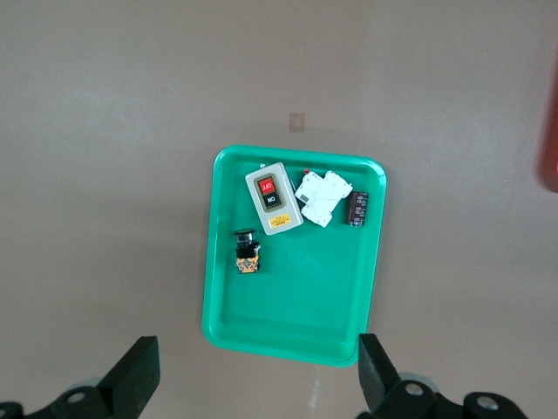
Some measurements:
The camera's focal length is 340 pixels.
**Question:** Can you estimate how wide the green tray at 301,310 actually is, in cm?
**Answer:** 26.1 centimeters

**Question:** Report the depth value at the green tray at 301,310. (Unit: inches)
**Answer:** 22.0 inches

